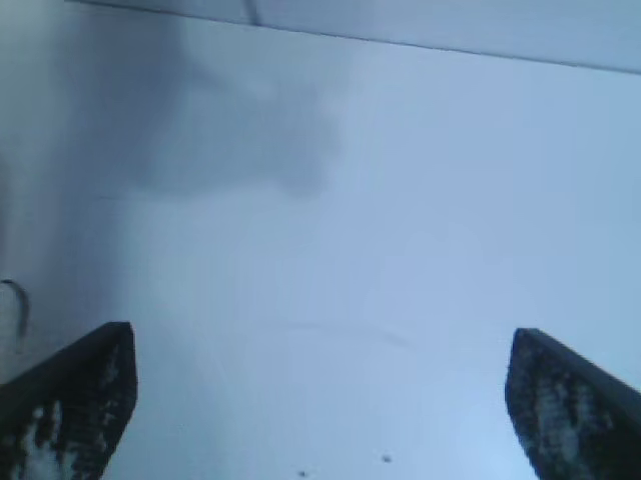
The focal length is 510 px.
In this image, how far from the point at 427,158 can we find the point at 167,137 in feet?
0.50

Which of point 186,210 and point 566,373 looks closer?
point 566,373

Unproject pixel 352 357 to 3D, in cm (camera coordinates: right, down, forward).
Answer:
(1.6, 7.2, 28.9)

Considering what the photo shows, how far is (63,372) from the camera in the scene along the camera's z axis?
0.09 m

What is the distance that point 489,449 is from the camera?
28.3cm

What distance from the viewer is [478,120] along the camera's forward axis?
0.967 ft

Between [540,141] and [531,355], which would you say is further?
[540,141]

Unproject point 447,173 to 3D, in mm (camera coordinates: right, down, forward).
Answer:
(70, -32, 293)

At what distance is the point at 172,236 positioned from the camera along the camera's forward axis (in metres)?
0.30

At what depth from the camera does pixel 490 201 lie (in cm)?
29.1

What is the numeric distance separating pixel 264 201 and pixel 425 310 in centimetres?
11.0

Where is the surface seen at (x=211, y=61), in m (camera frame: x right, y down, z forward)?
(-0.066, -0.099, 0.303)

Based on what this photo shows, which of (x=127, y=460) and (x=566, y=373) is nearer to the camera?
(x=566, y=373)

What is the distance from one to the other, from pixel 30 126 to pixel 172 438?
0.654ft

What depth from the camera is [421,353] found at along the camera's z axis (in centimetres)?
28.7

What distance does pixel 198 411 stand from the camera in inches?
11.48

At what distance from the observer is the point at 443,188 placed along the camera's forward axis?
0.961 ft

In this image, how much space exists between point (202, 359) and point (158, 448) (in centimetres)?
5.5

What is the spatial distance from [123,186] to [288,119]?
104 millimetres

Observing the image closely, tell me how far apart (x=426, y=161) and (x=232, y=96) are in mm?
119

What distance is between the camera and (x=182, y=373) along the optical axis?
0.29 m
